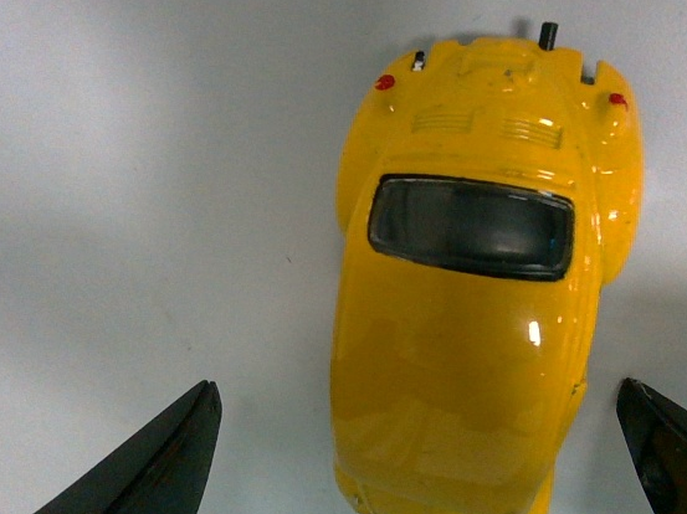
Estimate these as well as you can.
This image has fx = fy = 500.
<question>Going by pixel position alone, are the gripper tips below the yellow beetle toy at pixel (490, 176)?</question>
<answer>Yes.</answer>
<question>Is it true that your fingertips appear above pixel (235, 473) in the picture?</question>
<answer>Yes.</answer>
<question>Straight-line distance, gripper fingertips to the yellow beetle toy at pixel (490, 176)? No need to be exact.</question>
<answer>About 0.05 metres.</answer>
